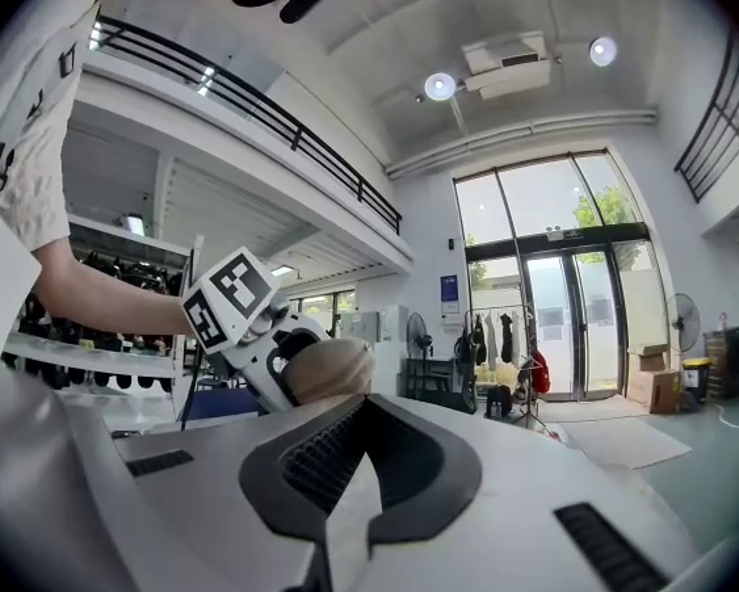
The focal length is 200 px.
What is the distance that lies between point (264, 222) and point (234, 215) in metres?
0.44

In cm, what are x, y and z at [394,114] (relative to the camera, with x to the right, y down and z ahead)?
(55.4, -397.6, 348.2)

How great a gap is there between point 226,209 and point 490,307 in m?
4.19

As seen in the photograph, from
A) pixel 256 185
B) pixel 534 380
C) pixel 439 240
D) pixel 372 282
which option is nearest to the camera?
pixel 256 185

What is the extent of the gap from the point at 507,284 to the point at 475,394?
7.142 ft

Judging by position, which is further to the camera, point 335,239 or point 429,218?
point 429,218

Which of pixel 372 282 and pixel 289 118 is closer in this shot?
pixel 289 118

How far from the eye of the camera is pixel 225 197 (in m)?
1.97

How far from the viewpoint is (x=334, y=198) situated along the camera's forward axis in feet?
7.27

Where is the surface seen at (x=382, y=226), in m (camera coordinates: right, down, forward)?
(0.203, -1.078, 2.988)

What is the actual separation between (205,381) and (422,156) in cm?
599.4

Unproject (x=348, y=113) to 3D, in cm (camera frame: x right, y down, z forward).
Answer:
(-38.9, -346.4, 299.9)

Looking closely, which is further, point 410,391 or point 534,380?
point 410,391

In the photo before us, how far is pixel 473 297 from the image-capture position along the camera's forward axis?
10.747 ft

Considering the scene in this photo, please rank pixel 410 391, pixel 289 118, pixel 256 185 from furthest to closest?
pixel 410 391, pixel 289 118, pixel 256 185

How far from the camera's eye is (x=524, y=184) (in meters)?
3.05

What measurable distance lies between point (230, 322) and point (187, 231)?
3.85 meters

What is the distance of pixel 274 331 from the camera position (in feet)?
0.71

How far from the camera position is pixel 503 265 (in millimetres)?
3088

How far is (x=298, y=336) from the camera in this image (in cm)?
26.1

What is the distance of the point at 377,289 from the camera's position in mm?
4194

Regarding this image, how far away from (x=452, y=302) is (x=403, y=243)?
4.445ft

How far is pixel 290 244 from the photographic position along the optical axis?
9.556ft
